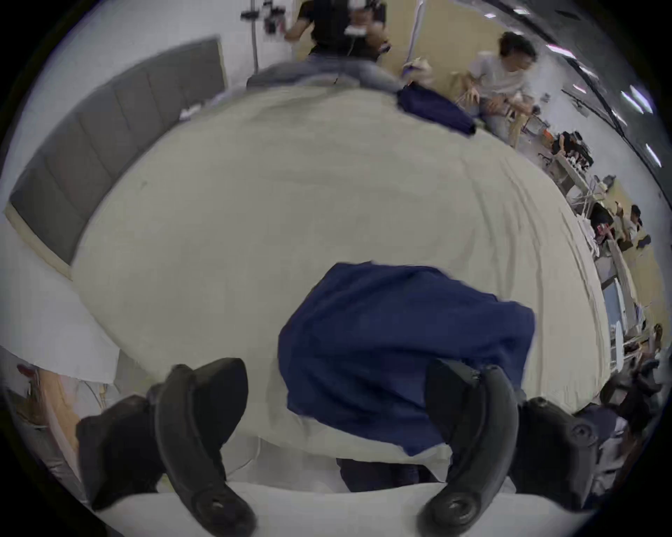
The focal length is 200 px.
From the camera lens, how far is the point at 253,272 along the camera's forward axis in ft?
0.844

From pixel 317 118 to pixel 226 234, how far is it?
45.8 centimetres

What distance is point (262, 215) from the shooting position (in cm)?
30.1

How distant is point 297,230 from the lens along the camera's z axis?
292 millimetres

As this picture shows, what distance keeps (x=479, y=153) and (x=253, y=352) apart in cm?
85.8

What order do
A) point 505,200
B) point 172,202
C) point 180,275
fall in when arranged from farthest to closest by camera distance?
point 505,200 > point 172,202 > point 180,275

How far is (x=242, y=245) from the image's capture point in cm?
27.5

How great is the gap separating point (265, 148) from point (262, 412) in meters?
0.507

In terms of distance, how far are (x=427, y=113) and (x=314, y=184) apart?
1.947 feet

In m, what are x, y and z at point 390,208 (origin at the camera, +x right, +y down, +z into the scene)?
(0.094, -0.105, 0.325)

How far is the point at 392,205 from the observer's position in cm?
32.8

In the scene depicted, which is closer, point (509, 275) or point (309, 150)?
point (509, 275)

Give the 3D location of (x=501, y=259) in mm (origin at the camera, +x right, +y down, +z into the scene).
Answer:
(321, -19, 299)

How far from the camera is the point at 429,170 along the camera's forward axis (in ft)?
1.300

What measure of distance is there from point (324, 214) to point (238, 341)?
0.224 m

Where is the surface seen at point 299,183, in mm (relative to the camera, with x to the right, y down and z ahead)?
(-66, -159, 339)

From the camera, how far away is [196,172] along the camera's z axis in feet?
1.159

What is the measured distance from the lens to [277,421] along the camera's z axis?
0.587 feet

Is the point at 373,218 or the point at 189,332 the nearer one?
the point at 189,332

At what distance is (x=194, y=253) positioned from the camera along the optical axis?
0.866ft

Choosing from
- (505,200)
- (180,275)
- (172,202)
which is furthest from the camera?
(505,200)

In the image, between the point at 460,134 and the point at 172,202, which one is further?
the point at 460,134

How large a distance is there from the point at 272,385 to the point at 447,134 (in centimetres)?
86.3
